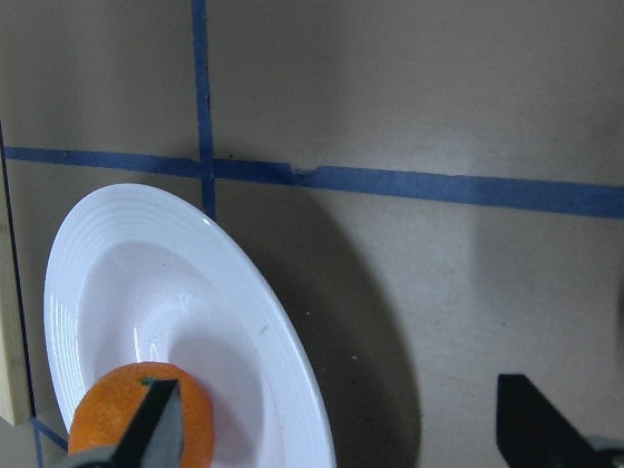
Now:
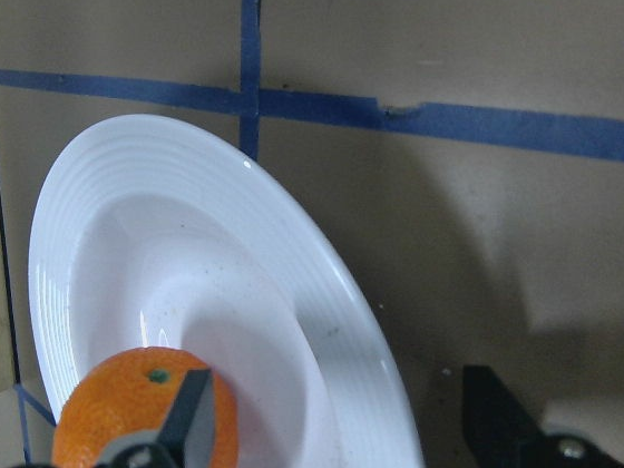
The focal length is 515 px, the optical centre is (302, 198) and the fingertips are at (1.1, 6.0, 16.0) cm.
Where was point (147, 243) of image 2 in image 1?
[138, 280]
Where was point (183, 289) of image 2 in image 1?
[167, 315]
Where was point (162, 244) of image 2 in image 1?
[149, 280]
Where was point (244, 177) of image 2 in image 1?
[202, 229]
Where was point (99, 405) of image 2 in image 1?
[103, 403]
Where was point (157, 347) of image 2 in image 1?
[148, 361]
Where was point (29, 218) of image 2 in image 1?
[42, 269]
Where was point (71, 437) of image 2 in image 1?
[83, 428]
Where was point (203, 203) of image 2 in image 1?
[176, 247]
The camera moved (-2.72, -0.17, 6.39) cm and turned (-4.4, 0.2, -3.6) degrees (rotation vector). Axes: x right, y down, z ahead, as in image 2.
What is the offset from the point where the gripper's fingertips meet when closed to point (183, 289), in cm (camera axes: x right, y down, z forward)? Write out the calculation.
In image 1: (167, 315)
Lens distortion: small
With the camera's turn undone = (167, 315) rotated by (4.4, -0.2, 3.6) degrees = (161, 266)
Shift in y = 266 − 289 = -23 px
Pixels from centre = 266 − 198 = 68 px
Depth = (focal length × move down − pixels from centre × move ahead) ÷ shift = (515 × (-0.17) − 68 × 6.39) ÷ (-23) = (-87.55 − 434.52) ÷ (-23) = -522.07 ÷ (-23) = 22.7 cm
Right of the camera = (x − centre x) × depth ÷ focal length = (183 − 302) × 22.7 ÷ 515 = -5.2 cm
Down from the camera = (y − centre y) × depth ÷ focal length = (289 − 198) × 22.7 ÷ 515 = 4.0 cm
Offset = (right, down, depth) − fingertips = (-5.2, 4.0, 22.7) − (1.1, 6.0, 16.0) = (-6.3, -2.0, 6.7) cm
Would closing now pinch that exact spot? no
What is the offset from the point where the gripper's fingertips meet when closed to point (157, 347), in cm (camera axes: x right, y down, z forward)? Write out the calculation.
In image 1: (148, 361)
Lens distortion: small
With the camera's turn undone = (148, 361) rotated by (4.4, -0.2, 3.6) degrees = (141, 309)
Shift in y = 309 − 347 = -38 px
Pixels from centre = 309 − 198 = 111 px
Depth = (focal length × move down − pixels from centre × move ahead) ÷ shift = (515 × (-0.17) − 111 × 6.39) ÷ (-38) = (-87.55 − 709.29) ÷ (-38) = -796.84 ÷ (-38) = 21.0 cm
Right of the camera = (x − centre x) × depth ÷ focal length = (157 − 302) × 21.0 ÷ 515 = -5.9 cm
Down from the camera = (y − centre y) × depth ÷ focal length = (347 − 198) × 21.0 ÷ 515 = 6.1 cm
Offset = (right, down, depth) − fingertips = (-5.9, 6.1, 21.0) − (1.1, 6.0, 16.0) = (-7.0, 0.1, 5.0) cm
Would closing now pinch that exact spot? no
